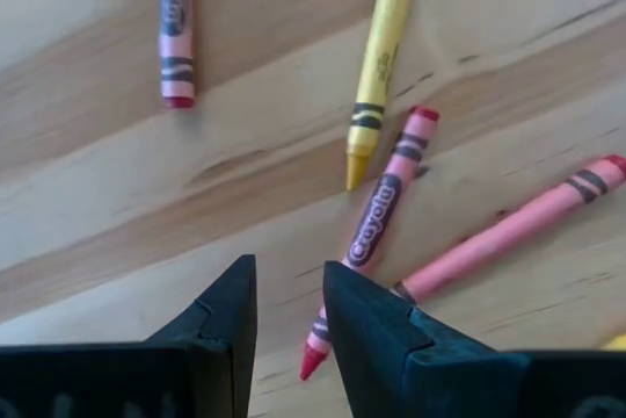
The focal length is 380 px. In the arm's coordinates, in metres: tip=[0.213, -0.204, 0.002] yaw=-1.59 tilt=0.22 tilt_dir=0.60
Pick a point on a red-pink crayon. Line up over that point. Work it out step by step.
Red-pink crayon: pixel (362, 257)
Spot straight below the gripper: (301, 261)
Gap right in the image ≈ 0.018 m
Gap up in the image ≈ 0.003 m
Image right, in the arm's axes = (cos(yaw), sin(yaw)) = (cos(-1.59), sin(-1.59)) = (-0.019, -1.000)
Image up, in the arm's axes = (-sin(yaw), cos(yaw)) = (1.000, -0.019)
Move = gap right * image right + gap up * image up = 0.018 * (-0.019, -1.000) + 0.003 * (1.000, -0.019) = (0.003, -0.018) m
New position = tip + move = (0.213, -0.204) + (0.003, -0.018) = (0.216, -0.222) m
Length of the move = sqrt(0.003^2 + (-0.018)^2) = 0.018 m
Already lined up (within 0.02 m)? 0.018 < 0.02, so yes
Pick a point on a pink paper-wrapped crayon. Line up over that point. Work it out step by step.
Pink paper-wrapped crayon: pixel (176, 16)
Spot straight below the gripper: (301, 261)
Gap right in the image ≈ -0.036 m
Gap up in the image ≈ 0.072 m
Image right, in the arm's axes = (cos(yaw), sin(yaw)) = (cos(-1.59), sin(-1.59)) = (-0.019, -1.000)
Image up, in the arm's axes = (-sin(yaw), cos(yaw)) = (1.000, -0.019)
Move = gap right * image right + gap up * image up = -0.036 * (-0.019, -1.000) + 0.072 * (1.000, -0.019) = (0.073, 0.035) m
New position = tip + move = (0.213, -0.204) + (0.073, 0.035) = (0.286, -0.169) m
Length of the move = sqrt(0.073^2 + 0.035^2) = 0.081 m
Already lined up (within 0.02 m)? 0.081 >= 0.02, so no
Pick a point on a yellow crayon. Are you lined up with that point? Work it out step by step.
Yellow crayon: pixel (371, 108)
Spot straight below the gripper: (301, 261)
Gap right in the image ≈ 0.018 m
Gap up in the image ≈ 0.046 m
Image right, in the arm's axes = (cos(yaw), sin(yaw)) = (cos(-1.59), sin(-1.59)) = (-0.019, -1.000)
Image up, in the arm's axes = (-sin(yaw), cos(yaw)) = (1.000, -0.019)
Move = gap right * image right + gap up * image up = 0.018 * (-0.019, -1.000) + 0.046 * (1.000, -0.019) = (0.046, -0.019) m
New position = tip + move = (0.213, -0.204) + (0.046, -0.019) = (0.259, -0.223) m
Length of the move = sqrt(0.046^2 + (-0.019)^2) = 0.050 m
Lined up (within 0.02 m)? 0.050 >= 0.02, so no
